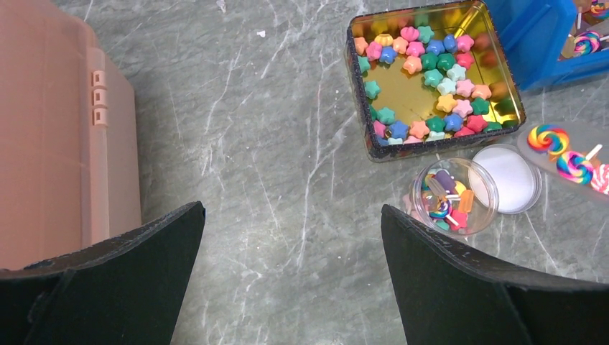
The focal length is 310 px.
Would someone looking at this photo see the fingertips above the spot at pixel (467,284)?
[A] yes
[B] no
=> [A]
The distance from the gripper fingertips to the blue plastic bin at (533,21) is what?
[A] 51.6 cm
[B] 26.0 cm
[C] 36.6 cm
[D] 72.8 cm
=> [C]
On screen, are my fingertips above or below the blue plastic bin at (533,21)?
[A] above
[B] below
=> [B]
